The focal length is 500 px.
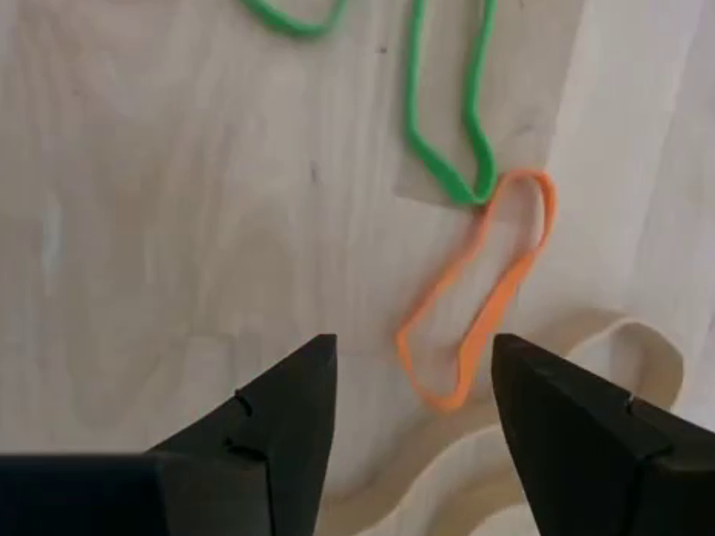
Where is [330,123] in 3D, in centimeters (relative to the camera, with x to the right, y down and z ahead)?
(-0.7, -3.8, 13.1)

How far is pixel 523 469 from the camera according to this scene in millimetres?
90

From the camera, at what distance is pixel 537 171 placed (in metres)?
0.153

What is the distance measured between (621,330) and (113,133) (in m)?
0.168

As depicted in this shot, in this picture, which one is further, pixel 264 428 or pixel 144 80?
pixel 144 80

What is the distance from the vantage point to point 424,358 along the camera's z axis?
0.490 feet

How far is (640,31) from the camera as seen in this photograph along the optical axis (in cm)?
16.0

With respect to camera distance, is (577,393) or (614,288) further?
(614,288)

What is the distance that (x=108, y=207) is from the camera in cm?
11.6

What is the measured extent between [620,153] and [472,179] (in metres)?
0.057

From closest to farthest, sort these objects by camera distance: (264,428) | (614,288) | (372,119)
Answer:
(264,428) < (372,119) < (614,288)

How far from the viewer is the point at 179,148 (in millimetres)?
119

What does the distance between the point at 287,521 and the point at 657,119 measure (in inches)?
6.76

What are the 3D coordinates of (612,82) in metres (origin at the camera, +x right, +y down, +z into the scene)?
(0.082, -0.060, 0.159)

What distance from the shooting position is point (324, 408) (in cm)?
8.9

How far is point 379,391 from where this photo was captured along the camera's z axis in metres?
0.146

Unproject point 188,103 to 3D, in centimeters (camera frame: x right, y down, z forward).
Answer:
(-4.0, -3.9, 11.9)

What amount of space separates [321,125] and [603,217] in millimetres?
100

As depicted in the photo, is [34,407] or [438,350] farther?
[438,350]

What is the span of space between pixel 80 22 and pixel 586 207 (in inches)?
5.88

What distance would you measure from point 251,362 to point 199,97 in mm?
68

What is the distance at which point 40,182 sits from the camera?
0.111m

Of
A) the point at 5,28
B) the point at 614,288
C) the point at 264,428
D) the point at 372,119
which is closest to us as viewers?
the point at 264,428
